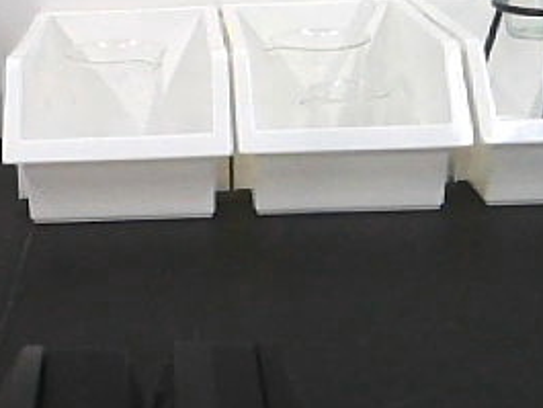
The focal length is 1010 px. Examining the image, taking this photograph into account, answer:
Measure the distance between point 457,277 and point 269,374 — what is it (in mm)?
516

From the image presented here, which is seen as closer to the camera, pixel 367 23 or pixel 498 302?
pixel 498 302

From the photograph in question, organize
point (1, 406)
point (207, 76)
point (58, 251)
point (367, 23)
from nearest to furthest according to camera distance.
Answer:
point (1, 406), point (58, 251), point (207, 76), point (367, 23)

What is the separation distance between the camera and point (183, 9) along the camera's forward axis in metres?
0.834

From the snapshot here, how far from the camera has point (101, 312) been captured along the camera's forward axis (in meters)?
0.568

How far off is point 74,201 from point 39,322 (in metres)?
0.145

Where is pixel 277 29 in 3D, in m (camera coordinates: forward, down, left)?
(0.845, -0.146, -0.005)

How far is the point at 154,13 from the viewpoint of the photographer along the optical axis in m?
0.832

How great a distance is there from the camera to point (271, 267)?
0.623 metres

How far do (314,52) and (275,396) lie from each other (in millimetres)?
650

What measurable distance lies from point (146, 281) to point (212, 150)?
0.346 feet

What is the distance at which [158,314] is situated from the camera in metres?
0.567

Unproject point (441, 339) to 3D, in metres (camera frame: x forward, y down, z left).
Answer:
(0.545, 0.070, -0.087)

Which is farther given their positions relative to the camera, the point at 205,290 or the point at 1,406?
the point at 205,290

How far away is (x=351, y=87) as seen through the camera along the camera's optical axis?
740 mm

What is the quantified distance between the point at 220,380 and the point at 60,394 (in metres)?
0.017

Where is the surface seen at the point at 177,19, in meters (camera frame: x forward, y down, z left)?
(0.829, -0.153, 0.078)

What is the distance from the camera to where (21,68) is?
676 millimetres

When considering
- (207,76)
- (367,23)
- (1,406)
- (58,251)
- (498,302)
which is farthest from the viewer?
(367,23)

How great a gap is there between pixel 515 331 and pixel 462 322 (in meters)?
0.027

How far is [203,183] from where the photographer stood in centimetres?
68.4

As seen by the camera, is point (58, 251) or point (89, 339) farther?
point (58, 251)

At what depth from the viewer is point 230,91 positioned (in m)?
0.683
